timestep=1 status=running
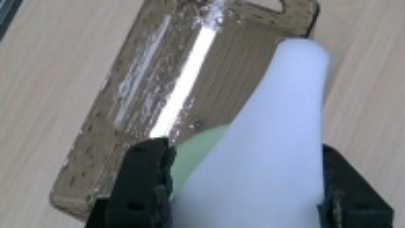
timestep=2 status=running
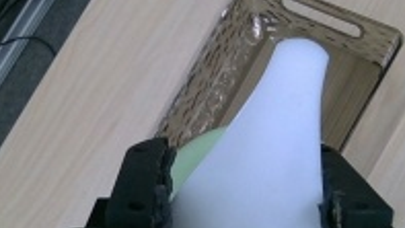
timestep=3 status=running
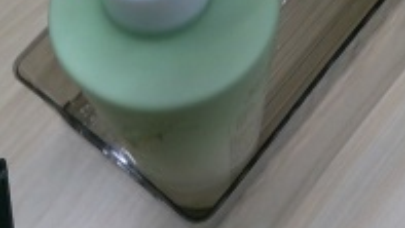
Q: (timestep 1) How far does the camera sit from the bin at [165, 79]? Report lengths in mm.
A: 487 millimeters.
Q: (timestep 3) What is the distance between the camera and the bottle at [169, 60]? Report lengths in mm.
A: 141 millimeters.
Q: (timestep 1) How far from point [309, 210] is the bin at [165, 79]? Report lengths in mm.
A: 406 millimeters.
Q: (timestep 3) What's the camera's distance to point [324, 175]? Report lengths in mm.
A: 314 millimeters.
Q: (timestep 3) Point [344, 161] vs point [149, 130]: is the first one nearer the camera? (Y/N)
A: N.
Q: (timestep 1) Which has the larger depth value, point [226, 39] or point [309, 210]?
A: Point [226, 39].
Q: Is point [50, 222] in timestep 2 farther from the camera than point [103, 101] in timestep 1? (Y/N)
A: Y.
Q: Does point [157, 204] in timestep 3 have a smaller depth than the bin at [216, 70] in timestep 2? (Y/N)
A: Y.
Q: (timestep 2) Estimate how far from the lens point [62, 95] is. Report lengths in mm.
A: 533 millimeters.
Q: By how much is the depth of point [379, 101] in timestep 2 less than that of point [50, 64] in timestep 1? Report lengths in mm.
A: 72 millimeters.
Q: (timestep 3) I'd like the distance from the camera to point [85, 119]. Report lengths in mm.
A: 341 millimeters.
